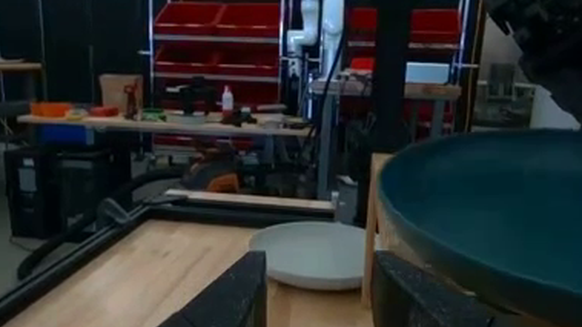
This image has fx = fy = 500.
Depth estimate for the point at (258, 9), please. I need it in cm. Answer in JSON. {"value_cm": 419.6}
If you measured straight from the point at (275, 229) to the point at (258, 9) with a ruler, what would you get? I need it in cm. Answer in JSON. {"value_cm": 376.9}
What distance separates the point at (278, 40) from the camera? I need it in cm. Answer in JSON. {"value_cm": 409.8}
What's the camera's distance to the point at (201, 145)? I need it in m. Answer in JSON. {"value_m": 3.522}
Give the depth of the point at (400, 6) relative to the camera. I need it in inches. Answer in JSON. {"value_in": 26.5}
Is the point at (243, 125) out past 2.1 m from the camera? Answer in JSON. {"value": true}
